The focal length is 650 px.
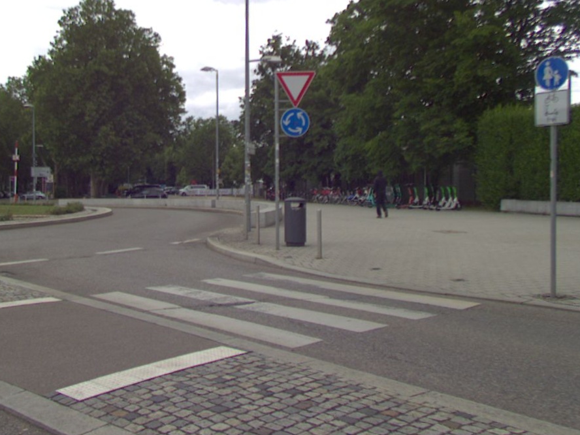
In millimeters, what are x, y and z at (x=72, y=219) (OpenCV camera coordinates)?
(-8256, 87, 23924)

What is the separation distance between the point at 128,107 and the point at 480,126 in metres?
40.8

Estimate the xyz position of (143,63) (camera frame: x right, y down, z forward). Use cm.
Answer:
(-1474, -1513, 6404)

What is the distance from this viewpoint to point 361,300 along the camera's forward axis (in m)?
8.88

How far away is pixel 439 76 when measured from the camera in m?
33.3

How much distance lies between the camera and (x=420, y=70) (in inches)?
1309

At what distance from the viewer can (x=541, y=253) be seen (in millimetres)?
13183

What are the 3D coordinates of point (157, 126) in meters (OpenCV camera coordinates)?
(-14.42, -9.67, 69.45)

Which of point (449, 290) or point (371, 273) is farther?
point (371, 273)

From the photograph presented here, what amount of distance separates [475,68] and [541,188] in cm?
700

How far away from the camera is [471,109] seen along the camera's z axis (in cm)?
3205

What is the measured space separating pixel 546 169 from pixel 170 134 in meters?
54.8

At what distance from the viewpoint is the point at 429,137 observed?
109 ft

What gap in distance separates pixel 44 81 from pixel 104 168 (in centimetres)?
1056

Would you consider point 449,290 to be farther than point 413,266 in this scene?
No

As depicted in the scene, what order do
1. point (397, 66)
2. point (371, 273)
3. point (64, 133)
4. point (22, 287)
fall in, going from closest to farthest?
point (22, 287) < point (371, 273) < point (397, 66) < point (64, 133)

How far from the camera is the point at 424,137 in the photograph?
32640mm

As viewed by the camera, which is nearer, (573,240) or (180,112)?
(573,240)

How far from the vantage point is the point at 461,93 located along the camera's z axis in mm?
31266

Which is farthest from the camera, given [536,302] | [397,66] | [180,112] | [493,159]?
[180,112]

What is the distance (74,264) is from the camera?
489 inches

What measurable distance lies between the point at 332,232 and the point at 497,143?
12029 mm

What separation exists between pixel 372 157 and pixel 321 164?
29.9 ft
